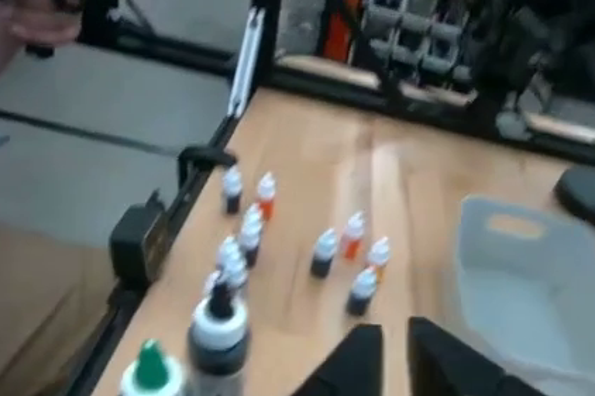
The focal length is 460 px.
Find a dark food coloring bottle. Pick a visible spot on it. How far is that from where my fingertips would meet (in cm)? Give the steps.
Where the fingertips would meet: at (395, 334), depth ≈ 10.9 cm
Dark food coloring bottle: at (217, 331), depth ≈ 24.0 cm
Forward = object depth − fingertip depth = 24.0 − 10.9 = 13.1 cm
Right of the fingertips ≈ -8.0 cm
Down from the fingertips ≈ 2.1 cm
Total distance = √(forward² + right² + down²) = √(13.1² + (-8.0)² + 2.1²) = 15.5 cm
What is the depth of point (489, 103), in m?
0.717
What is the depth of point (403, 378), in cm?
36.1
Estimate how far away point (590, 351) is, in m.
0.396
